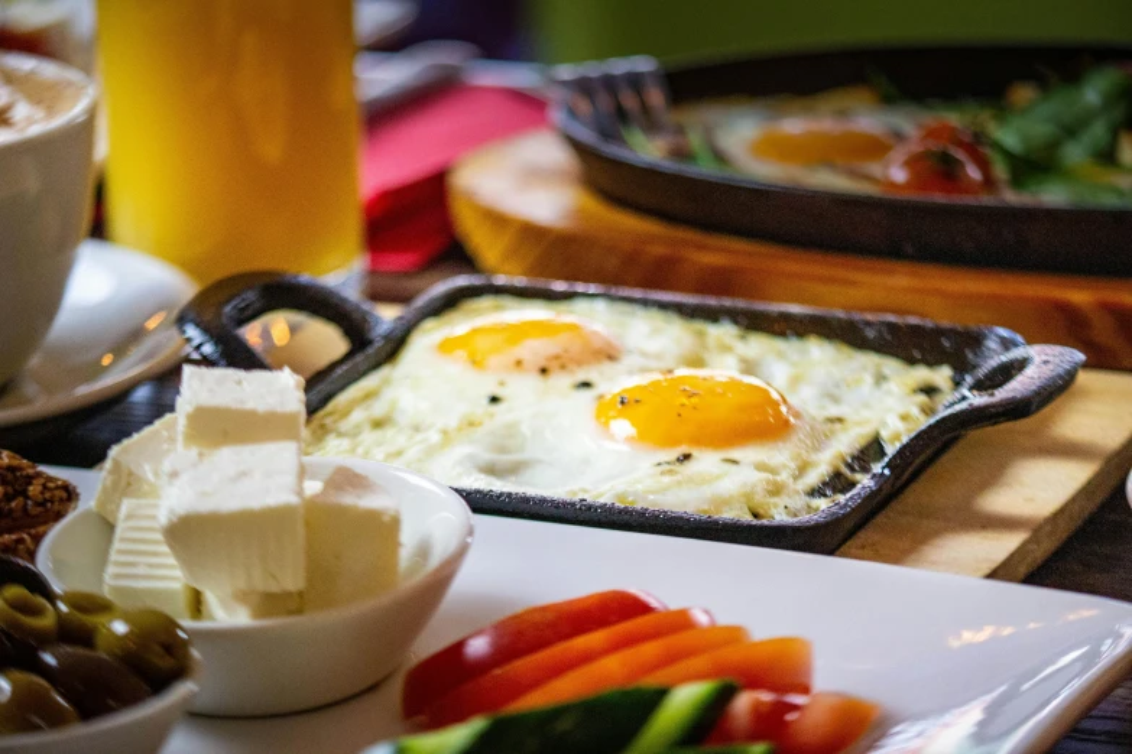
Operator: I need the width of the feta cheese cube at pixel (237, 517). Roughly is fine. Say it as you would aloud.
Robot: three centimetres
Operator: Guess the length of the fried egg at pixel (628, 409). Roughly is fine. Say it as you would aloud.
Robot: fifteen centimetres
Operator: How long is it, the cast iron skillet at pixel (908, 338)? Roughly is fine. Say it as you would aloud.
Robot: twenty-three centimetres
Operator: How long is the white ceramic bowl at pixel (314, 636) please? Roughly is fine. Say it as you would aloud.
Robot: eight centimetres
